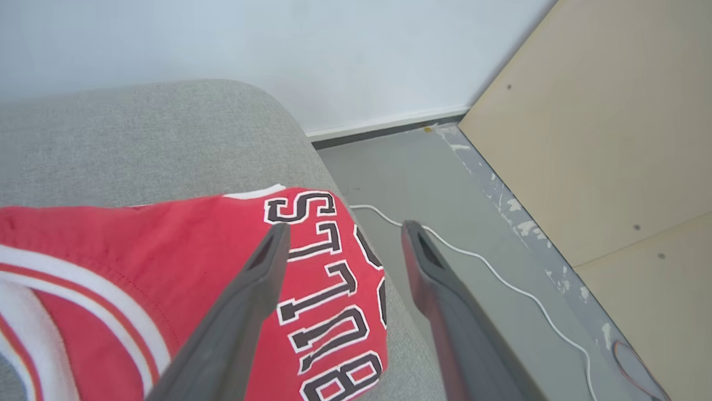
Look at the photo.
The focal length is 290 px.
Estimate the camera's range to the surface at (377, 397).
I'd estimate 21.6 centimeters.
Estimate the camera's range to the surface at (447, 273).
I'd estimate 8.5 centimeters.
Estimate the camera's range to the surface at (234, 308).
I'd estimate 6.7 centimeters.
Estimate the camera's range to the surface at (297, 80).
I'd estimate 53.8 centimeters.
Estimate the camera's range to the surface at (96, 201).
I'd estimate 22.4 centimeters.
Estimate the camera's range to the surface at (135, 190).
I'd estimate 24.2 centimeters.
